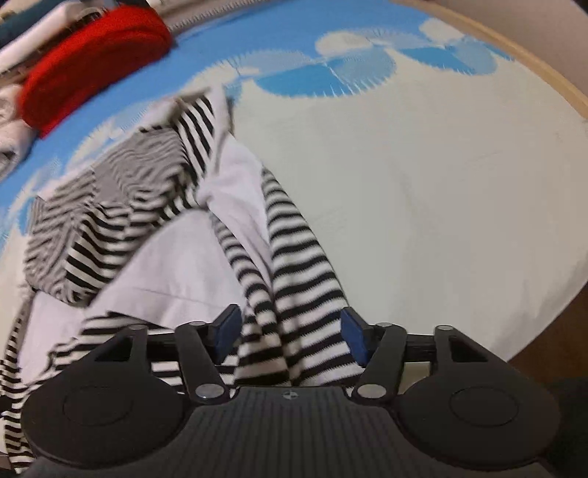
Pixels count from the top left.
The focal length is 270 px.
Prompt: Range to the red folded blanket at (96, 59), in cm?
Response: ~50.2 cm

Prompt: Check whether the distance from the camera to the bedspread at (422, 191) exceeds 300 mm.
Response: no

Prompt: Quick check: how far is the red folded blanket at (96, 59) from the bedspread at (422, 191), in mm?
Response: ~899 mm

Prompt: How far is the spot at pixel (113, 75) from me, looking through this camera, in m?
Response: ~0.591 m

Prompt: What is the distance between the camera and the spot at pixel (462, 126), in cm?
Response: ~28.7 cm

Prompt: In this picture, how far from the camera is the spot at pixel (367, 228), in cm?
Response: ~23.8 cm

